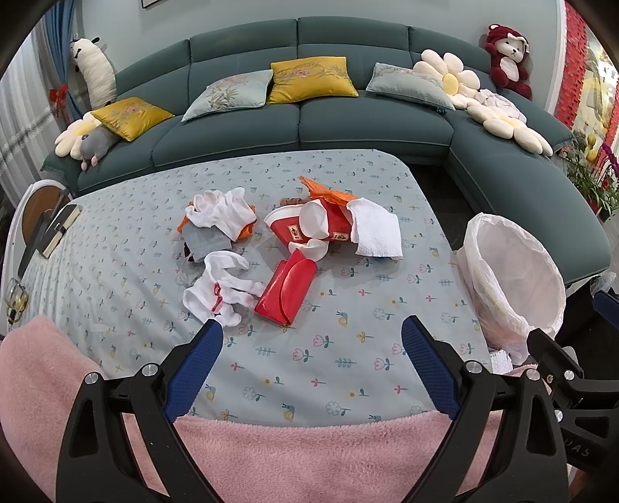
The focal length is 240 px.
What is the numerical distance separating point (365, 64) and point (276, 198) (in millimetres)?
1227

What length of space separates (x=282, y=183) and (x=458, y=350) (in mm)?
436

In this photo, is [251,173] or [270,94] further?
[270,94]

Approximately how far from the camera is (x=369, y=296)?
31.0cm

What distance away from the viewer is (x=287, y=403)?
8.94 inches

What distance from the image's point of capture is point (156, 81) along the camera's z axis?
104.3 centimetres

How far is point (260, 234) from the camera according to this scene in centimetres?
39.3

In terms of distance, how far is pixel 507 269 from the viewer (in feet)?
1.316

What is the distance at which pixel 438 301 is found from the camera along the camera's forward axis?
0.296m

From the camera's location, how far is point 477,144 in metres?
0.719

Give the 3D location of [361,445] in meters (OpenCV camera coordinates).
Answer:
(0.053, 0.203, 0.185)

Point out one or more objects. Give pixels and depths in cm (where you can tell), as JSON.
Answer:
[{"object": "red pouch", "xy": [284, 291], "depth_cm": 28.4}, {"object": "white paper towel", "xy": [377, 232], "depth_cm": 32.4}, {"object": "teal sofa", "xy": [302, 123], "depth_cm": 87.0}, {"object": "table", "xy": [329, 360], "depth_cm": 25.9}, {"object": "pink fleece", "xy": [309, 457]}, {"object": "orange wrapper", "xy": [327, 192], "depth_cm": 34.9}]

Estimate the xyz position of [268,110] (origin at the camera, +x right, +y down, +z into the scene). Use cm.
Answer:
(-18.2, -61.7, 90.3)

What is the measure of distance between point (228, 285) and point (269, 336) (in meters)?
0.092

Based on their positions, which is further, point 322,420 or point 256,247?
point 256,247

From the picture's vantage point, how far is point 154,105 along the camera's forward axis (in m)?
1.101

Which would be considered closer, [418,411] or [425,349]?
[425,349]

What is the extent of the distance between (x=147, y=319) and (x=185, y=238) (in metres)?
0.143
